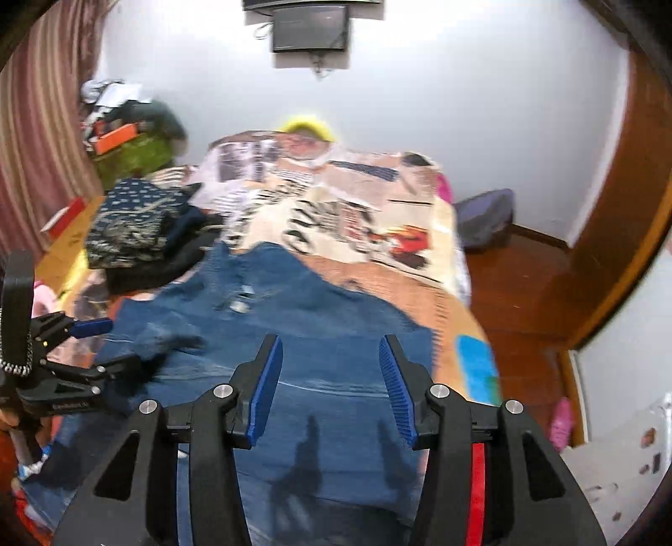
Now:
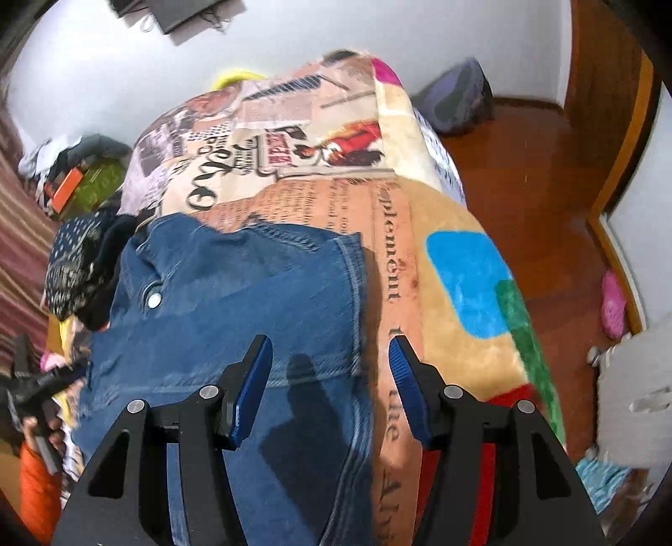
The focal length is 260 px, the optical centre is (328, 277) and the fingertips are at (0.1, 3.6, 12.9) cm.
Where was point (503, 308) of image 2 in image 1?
[490, 390]
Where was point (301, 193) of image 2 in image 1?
[388, 280]
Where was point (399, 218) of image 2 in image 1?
[447, 321]
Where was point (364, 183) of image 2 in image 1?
[427, 288]
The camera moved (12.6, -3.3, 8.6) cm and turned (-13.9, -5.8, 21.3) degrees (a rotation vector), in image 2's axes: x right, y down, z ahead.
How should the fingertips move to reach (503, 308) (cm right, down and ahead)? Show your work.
Same point in image 1: (490, 390)
Lens distortion: too large to triangulate
Depth by eye ≈ 18.1 cm
Right of the camera ≈ 14.8 cm
Down from the camera ≈ 2.5 cm
Offset = (right, down, depth) − fingertips = (14.8, 2.5, 18.1) − (0.1, 3.6, 12.9) = (14.7, -1.1, 5.2) cm
Would the fingertips close on that exact spot? no
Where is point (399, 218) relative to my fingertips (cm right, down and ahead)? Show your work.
Same point in image 1: (447, 321)
Lens distortion: too large to triangulate
Depth by eye ≈ 21.9 cm
Right of the camera ≈ 6.3 cm
Down from the camera ≈ -5.3 cm
Offset = (right, down, depth) − fingertips = (6.3, -5.3, 21.9) − (0.1, 3.6, 12.9) = (6.2, -8.9, 9.0) cm
Would the fingertips close on that exact spot? no
